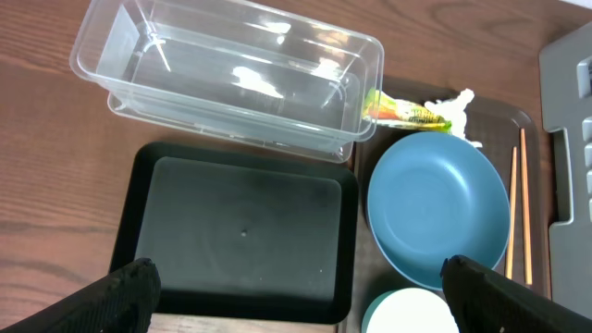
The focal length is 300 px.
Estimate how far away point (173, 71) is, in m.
0.411
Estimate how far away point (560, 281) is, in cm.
42.6
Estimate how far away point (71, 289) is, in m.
0.337
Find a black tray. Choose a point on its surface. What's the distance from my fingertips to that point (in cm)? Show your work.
Where the fingertips would meet: pixel (294, 273), depth ≈ 9.5 cm
Black tray: pixel (239, 220), depth ≈ 38.4 cm
Ahead = object depth − fingertip depth = 38.4 − 9.5 = 28.9 cm
Right of the fingertips ≈ -7.4 cm
Down from the fingertips ≈ 3.5 cm
Distance = √(ahead² + right² + down²) = √(28.9² + (-7.4)² + 3.5²) = 30.0 cm
